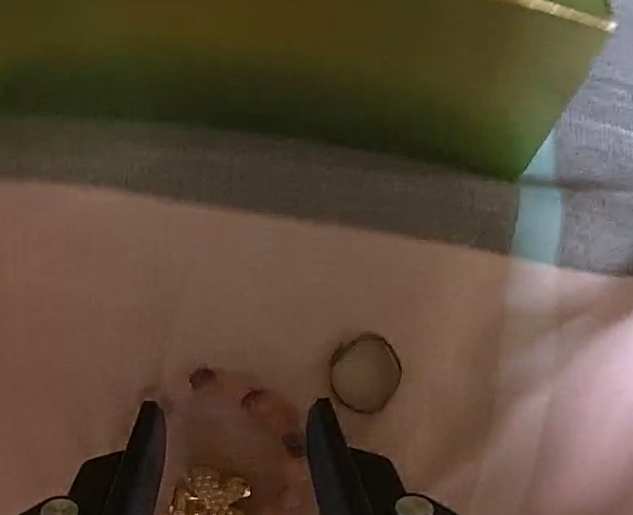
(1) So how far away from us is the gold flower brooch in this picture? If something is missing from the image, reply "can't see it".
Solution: approx. 12.2 cm
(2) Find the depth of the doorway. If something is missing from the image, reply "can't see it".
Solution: can't see it
